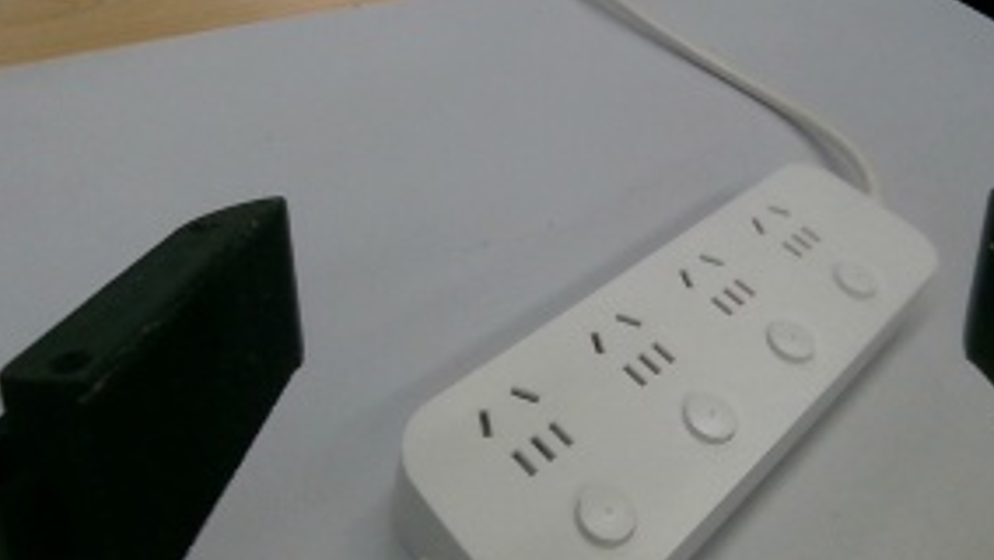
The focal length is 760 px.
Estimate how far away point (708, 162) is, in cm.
34.1
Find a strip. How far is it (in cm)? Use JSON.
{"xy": [687, 376], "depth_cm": 21.5}
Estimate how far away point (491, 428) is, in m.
0.192
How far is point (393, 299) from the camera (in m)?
0.258
